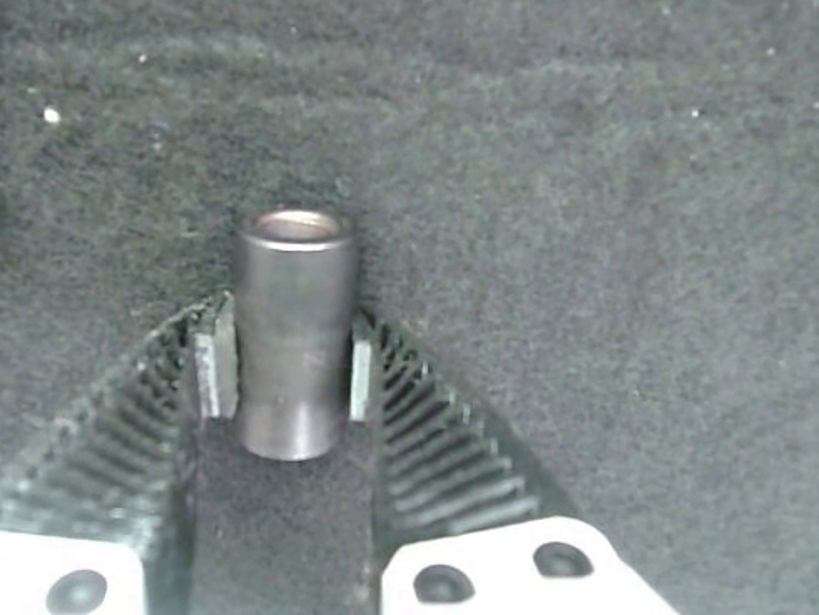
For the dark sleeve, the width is 1.6 centimeters.
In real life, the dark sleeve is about 3.8 centimeters long.
